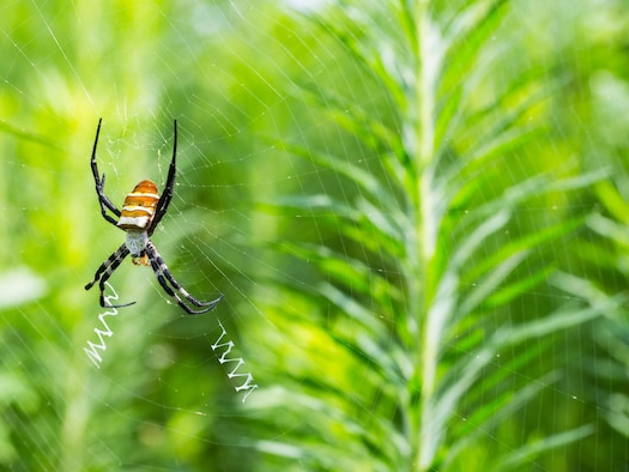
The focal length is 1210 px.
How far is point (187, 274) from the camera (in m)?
0.325
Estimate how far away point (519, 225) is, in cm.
28.8
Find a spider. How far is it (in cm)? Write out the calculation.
Position in the image: (140, 231)
Edges: (102, 119), (188, 313)
Apparent size = √((188 - 102)² + (313 - 119)²) = 212 px
Actual size ≈ 5.3 cm
Distance = focal length · actual size / apparent size = 1210 · 5.3 / 212 = 30.2 cm
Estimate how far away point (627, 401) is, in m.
0.264
